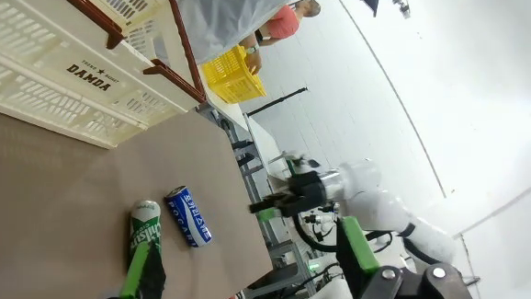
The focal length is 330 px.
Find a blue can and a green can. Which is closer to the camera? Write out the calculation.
Blue can: at (180, 203), depth ≈ 67.7 cm
Green can: at (146, 228), depth ≈ 51.0 cm
Compare the depths: 51.0 < 67.7
Closer: green can
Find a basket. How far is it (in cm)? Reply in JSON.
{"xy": [230, 77], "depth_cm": 152.3}
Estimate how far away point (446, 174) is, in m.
3.739
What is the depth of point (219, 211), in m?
0.954
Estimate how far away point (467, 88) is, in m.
3.719
